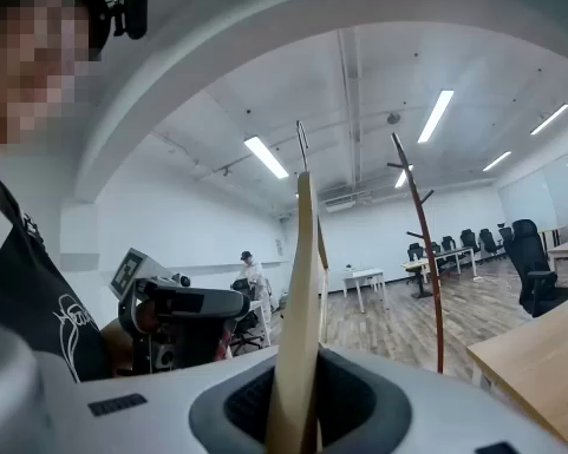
estimated 3D distance, the spot at pixel (243, 258) to the spot at pixel (224, 310) (metres): 3.27
the spot at pixel (258, 177) minus the spot at pixel (243, 258) depth (metres): 0.68
further back: the spot at pixel (343, 102) or the spot at pixel (221, 204): spot at pixel (221, 204)
less depth (the spot at pixel (224, 310) vs the spot at pixel (392, 103)): spot at pixel (224, 310)
camera depth of the spot at pixel (384, 333) (metres): 1.86
the spot at pixel (258, 177)–the spot at pixel (392, 103) distance (metres): 2.98
